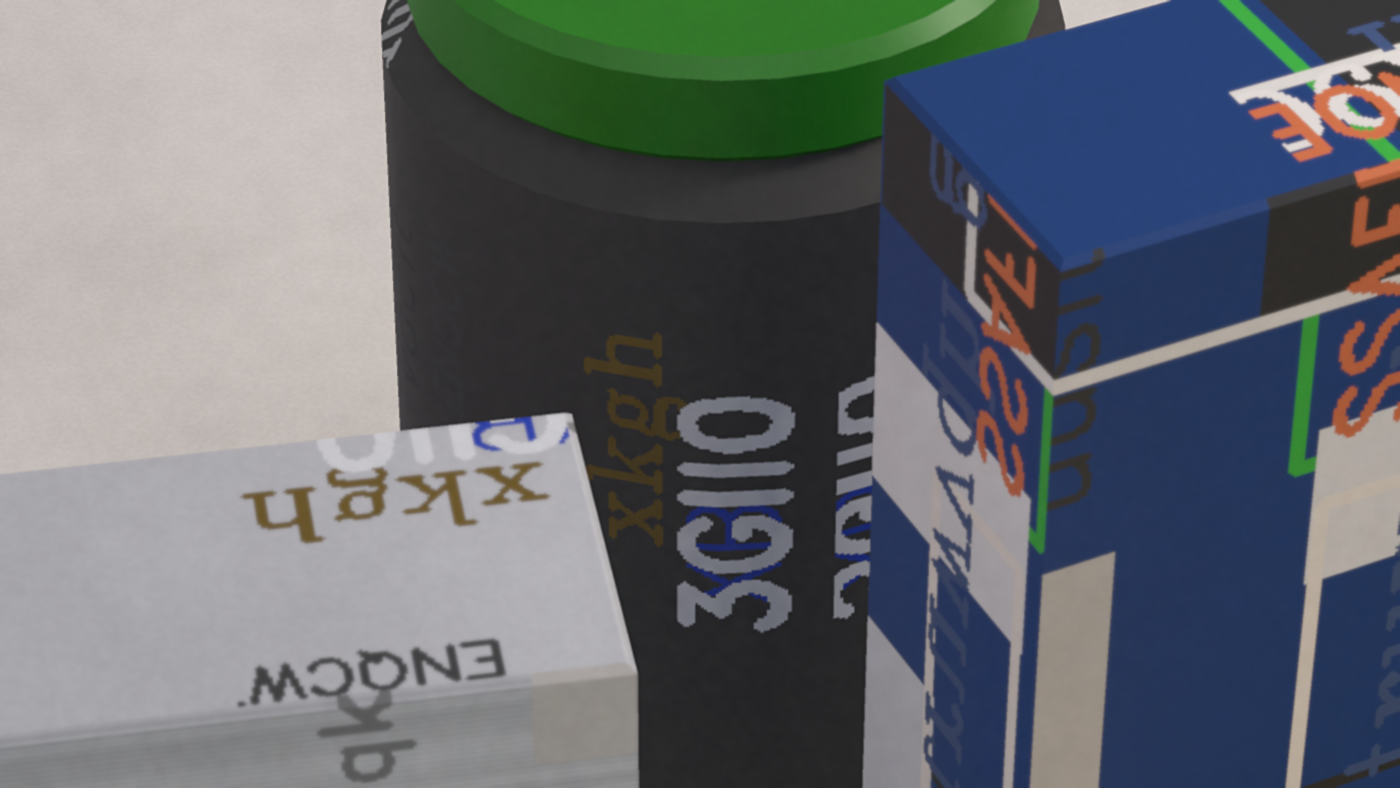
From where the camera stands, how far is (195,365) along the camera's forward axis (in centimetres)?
74.0

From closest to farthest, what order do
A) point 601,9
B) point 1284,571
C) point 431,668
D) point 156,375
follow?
1. point 431,668
2. point 1284,571
3. point 601,9
4. point 156,375

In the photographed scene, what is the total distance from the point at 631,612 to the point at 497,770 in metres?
0.188

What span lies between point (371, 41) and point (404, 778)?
16.09 inches

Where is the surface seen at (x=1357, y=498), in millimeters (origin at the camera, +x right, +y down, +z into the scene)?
(68, 11, 494)

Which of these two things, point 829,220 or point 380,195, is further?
point 380,195

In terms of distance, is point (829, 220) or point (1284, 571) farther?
point (829, 220)

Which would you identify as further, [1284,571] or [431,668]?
[1284,571]

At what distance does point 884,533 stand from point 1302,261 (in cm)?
6.5

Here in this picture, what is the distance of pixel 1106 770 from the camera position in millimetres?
500

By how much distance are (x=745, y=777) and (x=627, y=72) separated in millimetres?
108

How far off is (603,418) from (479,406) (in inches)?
0.78

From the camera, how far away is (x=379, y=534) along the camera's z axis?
1.399 ft

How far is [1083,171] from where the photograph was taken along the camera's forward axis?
1.533 ft

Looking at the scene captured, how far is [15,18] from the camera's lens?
2.682 feet

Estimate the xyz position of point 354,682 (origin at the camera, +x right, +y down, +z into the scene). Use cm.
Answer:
(-3.0, 2.5, 41.1)

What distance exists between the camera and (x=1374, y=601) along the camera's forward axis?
19.86 inches

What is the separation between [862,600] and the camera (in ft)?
1.989

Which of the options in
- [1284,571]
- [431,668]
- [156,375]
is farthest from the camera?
[156,375]

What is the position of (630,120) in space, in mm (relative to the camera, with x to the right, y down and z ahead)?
(-8, -32, 562)

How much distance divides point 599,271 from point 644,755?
0.077 meters

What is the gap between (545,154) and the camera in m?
0.571

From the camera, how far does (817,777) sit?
0.622 metres
